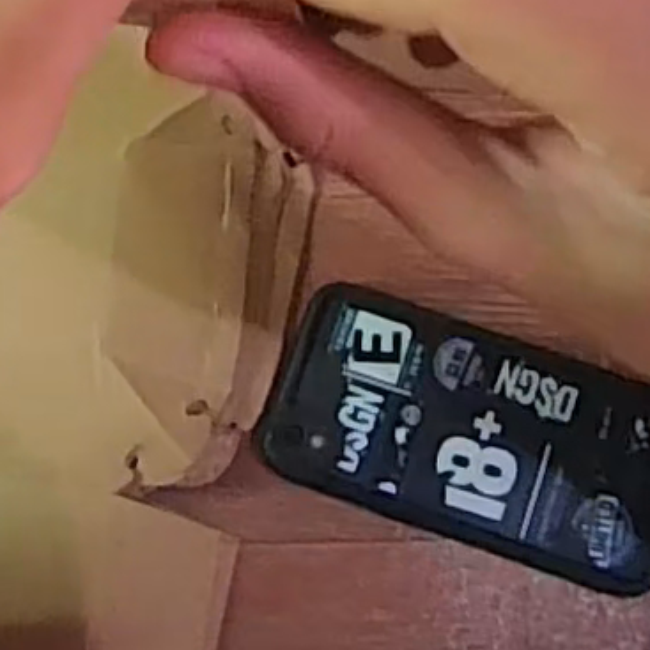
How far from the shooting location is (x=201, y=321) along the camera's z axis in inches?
14.96

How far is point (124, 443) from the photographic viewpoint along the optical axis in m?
0.370

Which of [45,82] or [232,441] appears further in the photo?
[232,441]

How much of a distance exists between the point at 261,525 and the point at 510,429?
3.73 inches

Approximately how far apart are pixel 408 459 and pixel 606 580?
0.079 m

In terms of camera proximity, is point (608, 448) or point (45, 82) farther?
point (608, 448)

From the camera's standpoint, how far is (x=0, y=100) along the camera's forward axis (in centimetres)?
13.0

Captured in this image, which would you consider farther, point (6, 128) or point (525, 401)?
point (525, 401)

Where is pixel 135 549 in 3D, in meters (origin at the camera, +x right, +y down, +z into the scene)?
(-0.065, 0.077, 0.368)

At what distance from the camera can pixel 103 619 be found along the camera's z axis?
0.359m

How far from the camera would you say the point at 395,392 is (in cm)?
38.9

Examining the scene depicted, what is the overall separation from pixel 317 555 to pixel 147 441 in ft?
0.237

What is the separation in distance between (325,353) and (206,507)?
0.228 ft

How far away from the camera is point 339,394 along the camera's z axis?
0.390 metres

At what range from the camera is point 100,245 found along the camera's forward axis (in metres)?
0.368

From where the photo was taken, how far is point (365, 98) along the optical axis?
15.6 cm

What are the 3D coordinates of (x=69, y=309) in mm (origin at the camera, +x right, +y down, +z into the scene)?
(-87, -5, 366)

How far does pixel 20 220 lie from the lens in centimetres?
36.3

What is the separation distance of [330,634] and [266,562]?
34 mm

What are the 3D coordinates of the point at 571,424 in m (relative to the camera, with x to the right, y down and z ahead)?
(0.088, 0.035, 0.389)

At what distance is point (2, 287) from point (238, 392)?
89 millimetres
